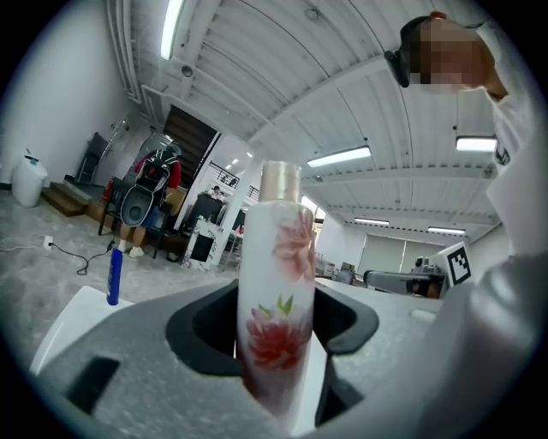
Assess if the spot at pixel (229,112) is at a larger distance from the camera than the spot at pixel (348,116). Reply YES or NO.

YES

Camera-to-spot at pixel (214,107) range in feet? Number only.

6.6

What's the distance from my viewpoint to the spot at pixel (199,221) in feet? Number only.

6.1

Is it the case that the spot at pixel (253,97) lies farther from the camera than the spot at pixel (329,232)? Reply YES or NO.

NO

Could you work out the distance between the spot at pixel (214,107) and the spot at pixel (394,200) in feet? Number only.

15.7

